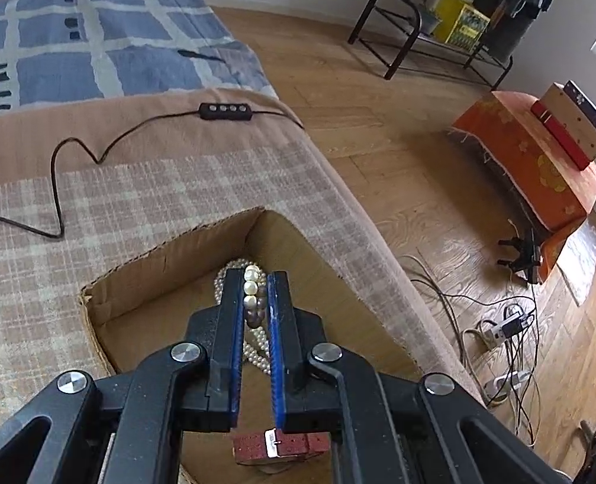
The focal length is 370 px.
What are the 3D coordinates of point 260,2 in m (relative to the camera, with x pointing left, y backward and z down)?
(0.153, -1.445, -1.119)

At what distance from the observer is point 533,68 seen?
221.6cm

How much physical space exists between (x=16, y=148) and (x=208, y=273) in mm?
232

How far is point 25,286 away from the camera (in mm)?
225

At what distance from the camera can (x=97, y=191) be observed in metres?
0.30

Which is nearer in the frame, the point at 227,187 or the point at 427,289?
the point at 227,187

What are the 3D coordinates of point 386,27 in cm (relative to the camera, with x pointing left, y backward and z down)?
(-58.5, -191.3, -128.1)

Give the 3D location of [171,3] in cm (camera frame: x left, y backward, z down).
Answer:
(25.4, -60.4, -49.1)

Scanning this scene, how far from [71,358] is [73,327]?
0.03 m

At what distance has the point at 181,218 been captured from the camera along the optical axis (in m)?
0.32

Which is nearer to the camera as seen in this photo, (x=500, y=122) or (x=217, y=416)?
(x=217, y=416)

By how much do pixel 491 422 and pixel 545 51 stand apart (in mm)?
3147

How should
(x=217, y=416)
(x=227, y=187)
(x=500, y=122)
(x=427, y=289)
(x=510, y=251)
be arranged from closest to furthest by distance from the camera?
1. (x=217, y=416)
2. (x=227, y=187)
3. (x=427, y=289)
4. (x=510, y=251)
5. (x=500, y=122)

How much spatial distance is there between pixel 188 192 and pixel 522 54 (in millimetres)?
3032

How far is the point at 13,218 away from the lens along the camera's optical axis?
0.795ft

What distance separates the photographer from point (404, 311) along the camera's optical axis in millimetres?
360

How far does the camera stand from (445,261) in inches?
39.47

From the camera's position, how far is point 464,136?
1.45m

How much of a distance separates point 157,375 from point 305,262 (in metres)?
0.23

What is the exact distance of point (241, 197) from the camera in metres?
0.37

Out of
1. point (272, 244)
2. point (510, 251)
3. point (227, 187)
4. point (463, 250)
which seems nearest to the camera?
point (272, 244)

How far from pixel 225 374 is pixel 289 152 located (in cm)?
37.4
